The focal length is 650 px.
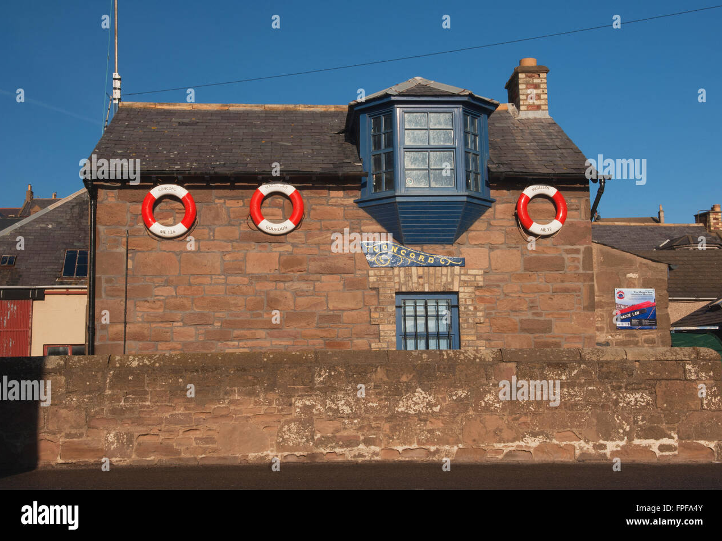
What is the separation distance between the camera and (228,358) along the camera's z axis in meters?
7.87

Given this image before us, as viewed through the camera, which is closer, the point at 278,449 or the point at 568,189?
the point at 278,449

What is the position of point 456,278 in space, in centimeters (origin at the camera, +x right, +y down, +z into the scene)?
(176, 15, 1204)

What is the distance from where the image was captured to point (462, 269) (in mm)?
12099

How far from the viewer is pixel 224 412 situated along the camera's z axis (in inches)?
306

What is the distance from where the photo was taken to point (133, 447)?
25.3 feet

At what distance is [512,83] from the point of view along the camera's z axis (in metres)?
15.1

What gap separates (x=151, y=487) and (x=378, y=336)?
5.83 meters

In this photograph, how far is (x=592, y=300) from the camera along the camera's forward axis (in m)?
12.2

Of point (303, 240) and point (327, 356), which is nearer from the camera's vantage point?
point (327, 356)

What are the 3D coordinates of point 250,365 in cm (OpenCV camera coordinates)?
(-133, 114, 782)

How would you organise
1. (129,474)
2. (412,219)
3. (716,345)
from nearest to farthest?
(129,474) → (412,219) → (716,345)

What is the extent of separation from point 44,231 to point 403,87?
1787 centimetres

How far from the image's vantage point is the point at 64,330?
75.8ft

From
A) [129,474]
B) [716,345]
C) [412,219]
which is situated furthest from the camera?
[716,345]

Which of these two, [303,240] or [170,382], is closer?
[170,382]

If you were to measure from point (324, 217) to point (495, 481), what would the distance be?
6.46 metres

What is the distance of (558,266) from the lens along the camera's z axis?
12261mm

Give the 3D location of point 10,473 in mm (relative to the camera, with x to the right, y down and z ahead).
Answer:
(-3996, 2318, 7451)

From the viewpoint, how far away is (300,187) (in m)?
12.2

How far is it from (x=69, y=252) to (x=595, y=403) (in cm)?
2107

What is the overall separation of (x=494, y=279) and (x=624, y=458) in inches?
188
